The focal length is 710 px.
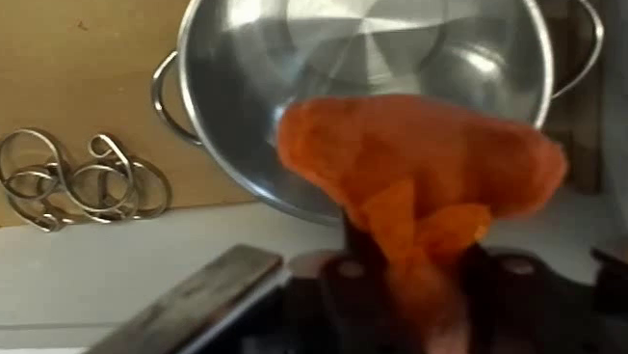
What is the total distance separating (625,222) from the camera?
238 mm

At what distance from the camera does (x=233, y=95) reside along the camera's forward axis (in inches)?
10.17

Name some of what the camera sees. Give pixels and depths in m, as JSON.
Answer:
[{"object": "silver pot", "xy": [234, 39], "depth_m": 0.252}, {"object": "orange stuffed animal", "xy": [427, 155], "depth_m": 0.144}]

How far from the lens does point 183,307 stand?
11.3 cm

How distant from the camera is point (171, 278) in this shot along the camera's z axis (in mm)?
273

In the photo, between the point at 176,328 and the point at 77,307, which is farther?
the point at 77,307

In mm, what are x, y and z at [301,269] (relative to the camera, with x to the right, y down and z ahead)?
(-2, 17, 128)

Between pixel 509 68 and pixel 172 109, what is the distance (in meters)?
0.143

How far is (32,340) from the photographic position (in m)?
0.256

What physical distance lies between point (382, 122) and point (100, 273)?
179mm

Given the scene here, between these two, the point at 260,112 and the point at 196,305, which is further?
the point at 260,112

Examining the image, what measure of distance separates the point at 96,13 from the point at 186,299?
20.7 cm

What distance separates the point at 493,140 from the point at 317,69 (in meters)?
0.133

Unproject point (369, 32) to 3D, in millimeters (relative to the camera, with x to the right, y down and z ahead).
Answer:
(20, -53, 259)

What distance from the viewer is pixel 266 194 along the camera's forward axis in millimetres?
257

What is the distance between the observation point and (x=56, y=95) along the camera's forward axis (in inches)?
12.25

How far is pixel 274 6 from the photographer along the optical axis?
0.837 feet
